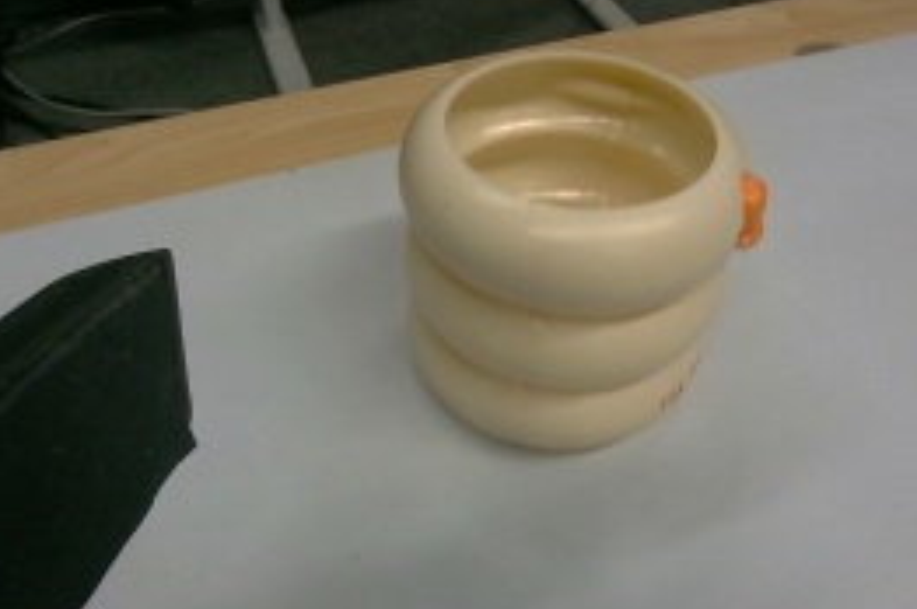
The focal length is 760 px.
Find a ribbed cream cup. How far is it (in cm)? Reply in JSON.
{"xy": [568, 250], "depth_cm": 19.2}
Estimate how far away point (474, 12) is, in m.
1.841
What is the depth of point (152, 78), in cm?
160.3
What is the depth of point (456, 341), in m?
0.228
